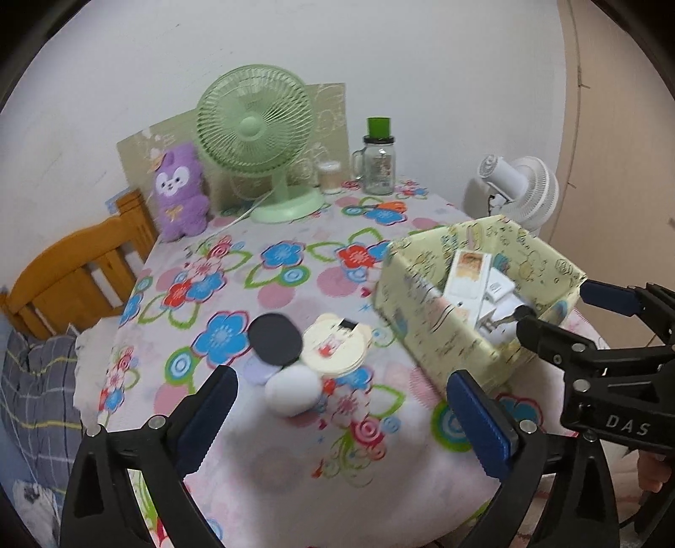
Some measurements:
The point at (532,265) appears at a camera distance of 26.1 centimetres.
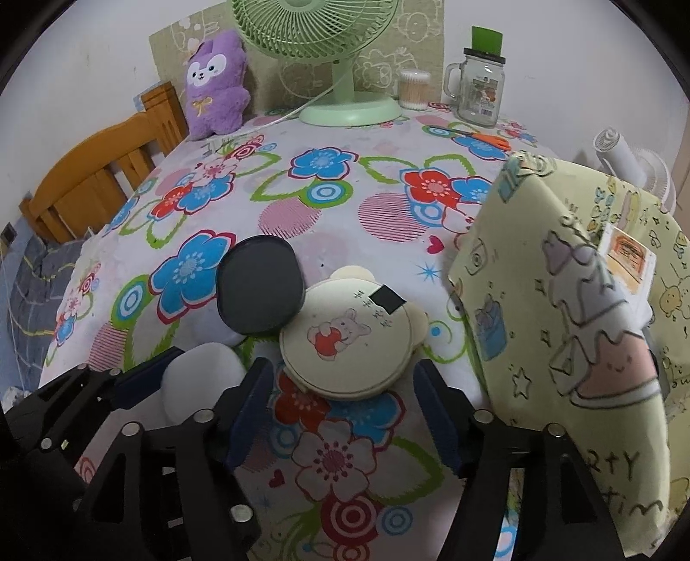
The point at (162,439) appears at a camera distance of 6.0 centimetres.
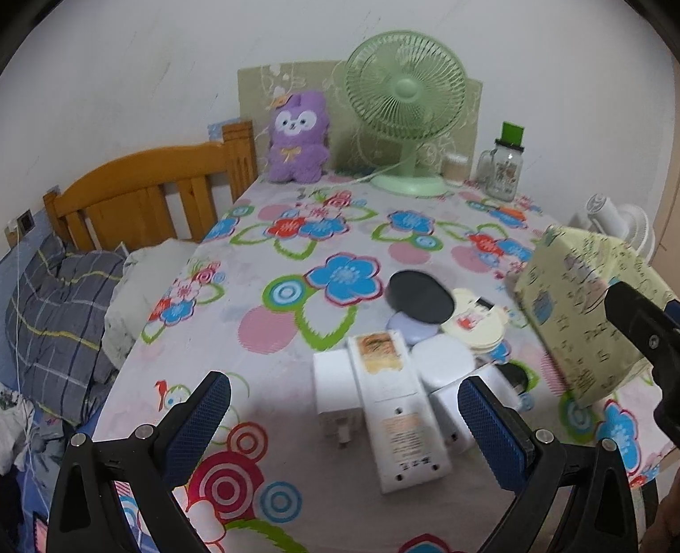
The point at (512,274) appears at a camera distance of 30.9 centimetres.
